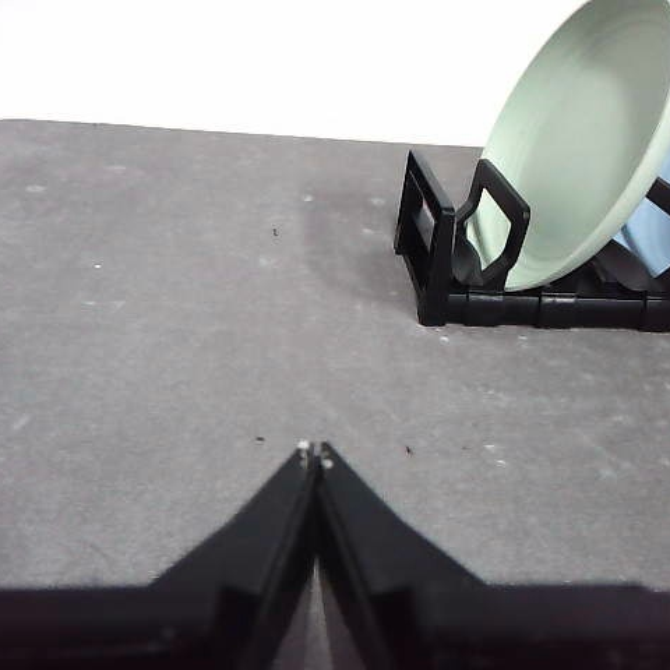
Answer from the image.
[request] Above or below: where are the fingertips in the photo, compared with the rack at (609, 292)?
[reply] In the photo, the fingertips are below the rack at (609, 292).
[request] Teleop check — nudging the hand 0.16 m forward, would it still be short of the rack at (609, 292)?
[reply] yes
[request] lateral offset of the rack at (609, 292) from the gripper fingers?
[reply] Maybe 7.9 in right.
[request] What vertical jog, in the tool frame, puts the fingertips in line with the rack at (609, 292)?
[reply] It's 2.1 in down in the gripper's frame.
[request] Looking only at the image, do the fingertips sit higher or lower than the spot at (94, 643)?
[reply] The fingertips are higher in the image.
